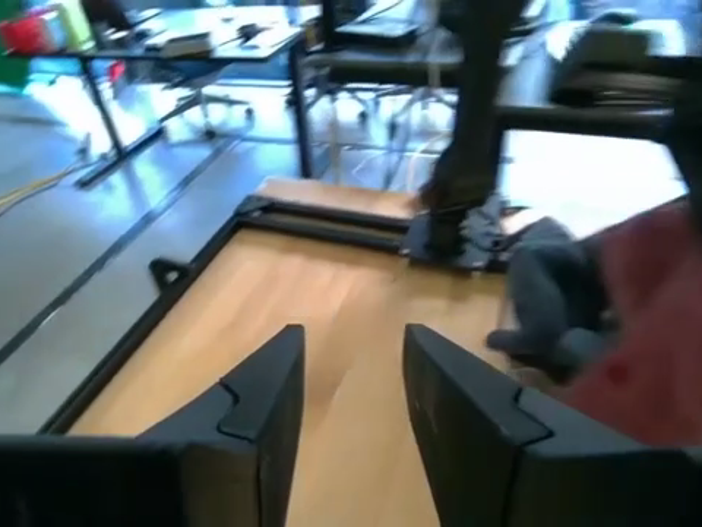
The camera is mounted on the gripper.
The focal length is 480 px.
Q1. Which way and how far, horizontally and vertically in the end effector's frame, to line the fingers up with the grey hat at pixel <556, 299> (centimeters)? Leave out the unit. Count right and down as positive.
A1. +22.1, +11.9

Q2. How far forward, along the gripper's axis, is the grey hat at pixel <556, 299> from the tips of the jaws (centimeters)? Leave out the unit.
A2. 30.3

